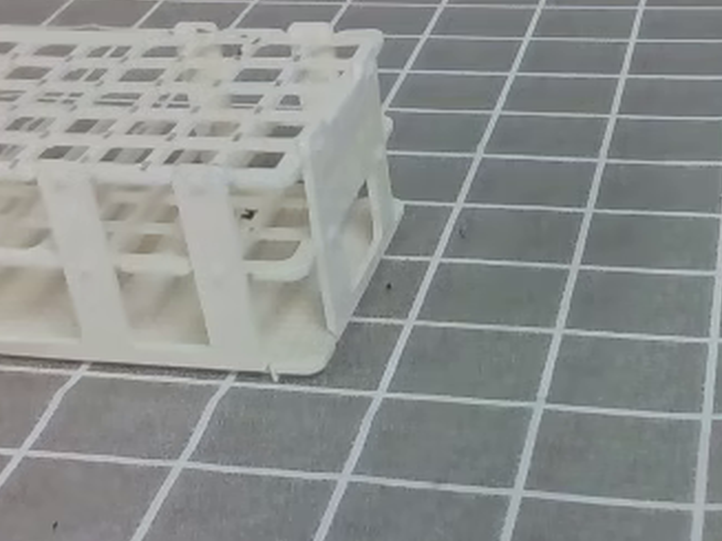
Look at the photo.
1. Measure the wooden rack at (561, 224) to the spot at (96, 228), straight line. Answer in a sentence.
This image doesn't seem to have a wooden rack in it.
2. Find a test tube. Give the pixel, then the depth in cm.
This image doesn't seem to have a test tube in it.
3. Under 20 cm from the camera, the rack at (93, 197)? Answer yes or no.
No
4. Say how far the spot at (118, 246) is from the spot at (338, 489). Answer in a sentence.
I'd say 9.7 cm.
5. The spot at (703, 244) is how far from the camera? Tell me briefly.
Approximately 42.9 cm.
